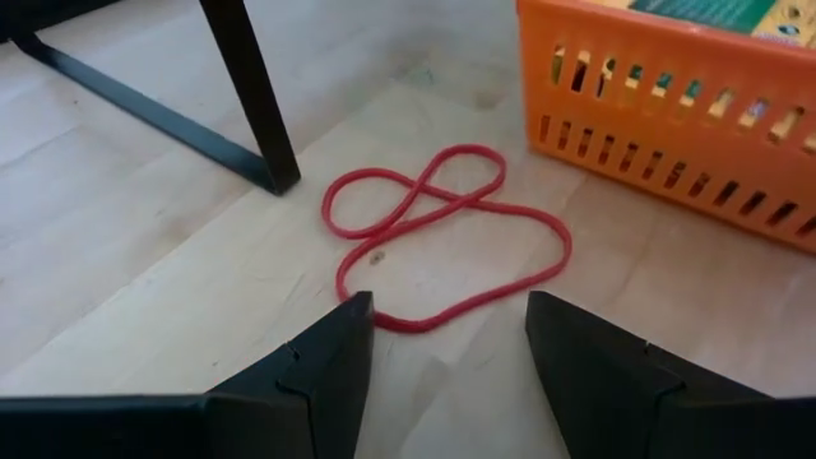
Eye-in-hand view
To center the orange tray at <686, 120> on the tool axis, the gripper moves 6.1 cm right and 4.7 cm up.
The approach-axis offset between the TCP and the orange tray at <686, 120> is 1.3 cm.
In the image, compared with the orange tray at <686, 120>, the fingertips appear lower.
